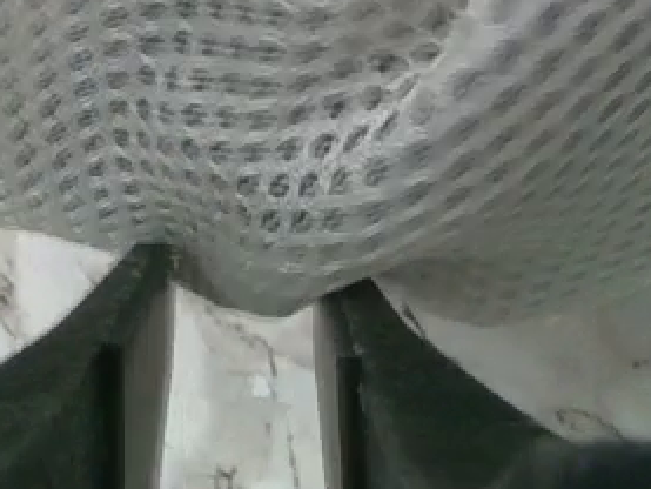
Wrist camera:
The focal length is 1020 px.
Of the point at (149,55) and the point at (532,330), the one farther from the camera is the point at (532,330).
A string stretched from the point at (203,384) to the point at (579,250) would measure 14 centimeters.
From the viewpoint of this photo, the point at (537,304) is 15 centimeters away.
